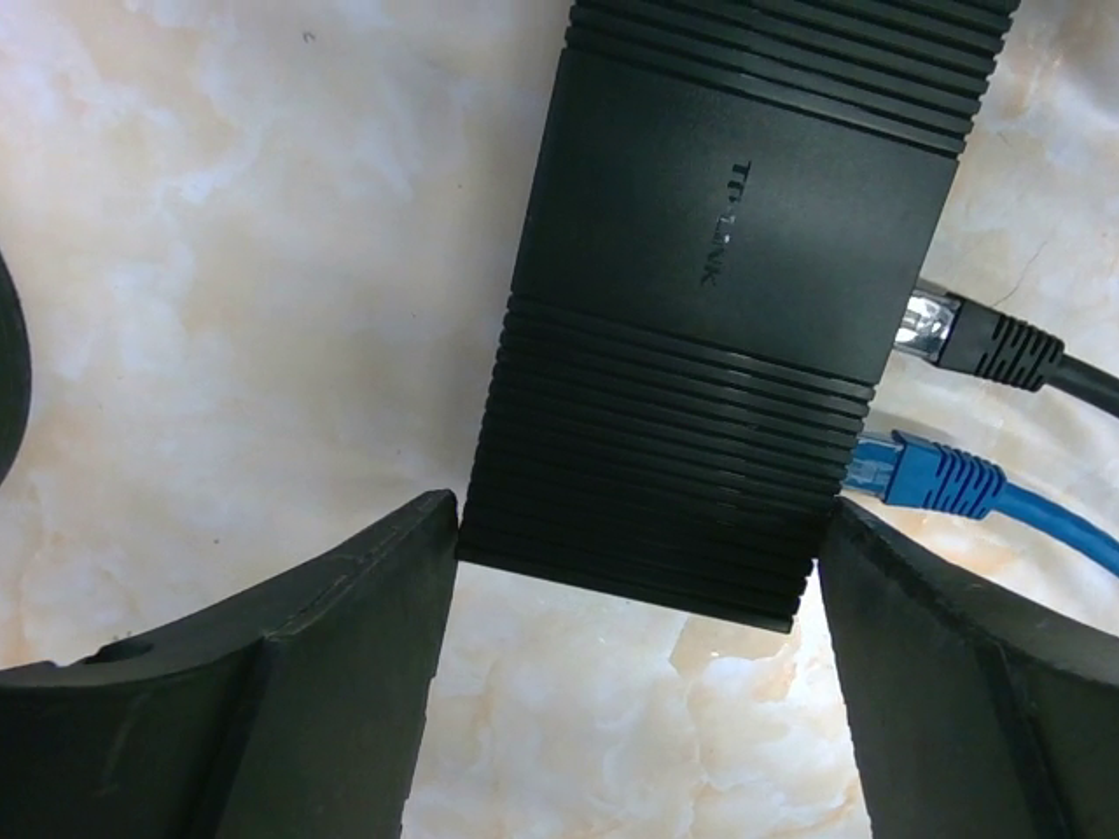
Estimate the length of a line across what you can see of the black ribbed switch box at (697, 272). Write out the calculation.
True size ≈ 6.3 cm
Endpoints: (526, 233), (899, 319)
Apparent size = √((899 − 526)² + (319 − 233)²) = 383 px
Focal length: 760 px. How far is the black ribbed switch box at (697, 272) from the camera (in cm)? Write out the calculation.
Distance from the camera = focal length × true size ÷ apparent size = 760 × 6.3 ÷ 383 = 12.5 cm
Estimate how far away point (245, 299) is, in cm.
15.1
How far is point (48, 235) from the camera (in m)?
0.146
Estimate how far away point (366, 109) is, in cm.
14.0
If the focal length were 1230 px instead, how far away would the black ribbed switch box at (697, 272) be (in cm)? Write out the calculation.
Distance from the camera = focal length × true size ÷ apparent size = 1230 × 6.3 ÷ 383 = 20.2 cm
